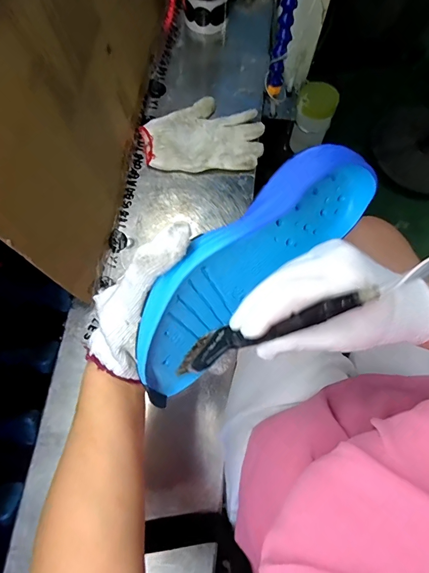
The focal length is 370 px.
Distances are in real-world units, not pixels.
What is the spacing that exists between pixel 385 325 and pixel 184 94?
1.798 feet

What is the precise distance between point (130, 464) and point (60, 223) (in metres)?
0.271

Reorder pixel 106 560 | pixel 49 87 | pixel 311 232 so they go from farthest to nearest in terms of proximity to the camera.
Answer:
pixel 49 87, pixel 311 232, pixel 106 560

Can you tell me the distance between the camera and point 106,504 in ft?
0.833

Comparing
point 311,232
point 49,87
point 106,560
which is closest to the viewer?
point 106,560

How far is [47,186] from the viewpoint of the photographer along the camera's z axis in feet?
1.221

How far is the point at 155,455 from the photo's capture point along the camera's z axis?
0.461 metres

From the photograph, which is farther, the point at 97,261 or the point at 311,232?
the point at 97,261

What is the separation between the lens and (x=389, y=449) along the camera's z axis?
24.3 cm

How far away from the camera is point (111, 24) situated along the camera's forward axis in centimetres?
45.8

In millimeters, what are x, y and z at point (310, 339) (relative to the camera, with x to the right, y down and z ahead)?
(66, 36, 252)

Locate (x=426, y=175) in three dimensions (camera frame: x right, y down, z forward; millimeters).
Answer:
(785, -411, 1354)

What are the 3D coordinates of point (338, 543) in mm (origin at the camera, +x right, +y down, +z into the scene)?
(71, 146, 208)

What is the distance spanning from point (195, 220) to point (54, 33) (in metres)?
0.287

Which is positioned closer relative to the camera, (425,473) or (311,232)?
(425,473)

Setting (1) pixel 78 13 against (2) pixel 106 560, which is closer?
(2) pixel 106 560

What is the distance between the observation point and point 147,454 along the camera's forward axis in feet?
1.507

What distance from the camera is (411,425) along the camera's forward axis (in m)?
0.258

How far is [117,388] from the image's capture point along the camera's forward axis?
0.946 ft

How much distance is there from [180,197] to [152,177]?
0.058m

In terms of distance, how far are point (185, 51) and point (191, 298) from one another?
589 millimetres

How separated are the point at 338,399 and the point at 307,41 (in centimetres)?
77.4

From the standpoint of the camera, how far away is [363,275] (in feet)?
0.780
